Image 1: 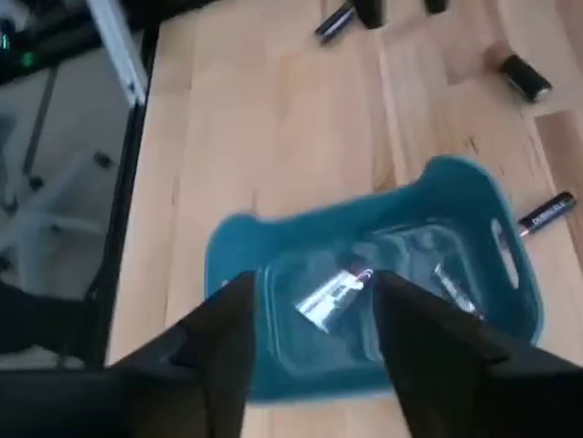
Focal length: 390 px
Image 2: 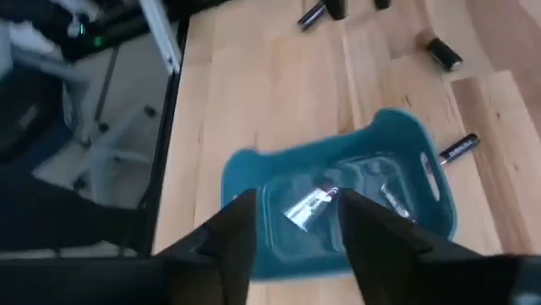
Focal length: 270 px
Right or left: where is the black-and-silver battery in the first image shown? Right
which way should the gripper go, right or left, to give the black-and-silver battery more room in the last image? Left
